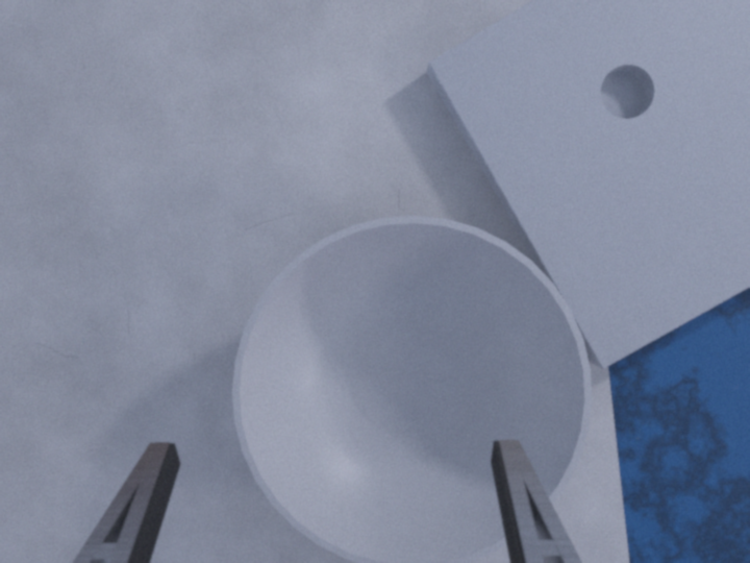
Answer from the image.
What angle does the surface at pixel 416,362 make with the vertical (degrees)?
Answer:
90
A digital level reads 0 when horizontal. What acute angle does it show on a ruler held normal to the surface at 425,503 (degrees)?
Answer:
41
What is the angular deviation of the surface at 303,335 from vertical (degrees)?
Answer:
46
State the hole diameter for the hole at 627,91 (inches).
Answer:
1.0
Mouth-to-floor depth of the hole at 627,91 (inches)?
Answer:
0.4
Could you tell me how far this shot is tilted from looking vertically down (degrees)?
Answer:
3
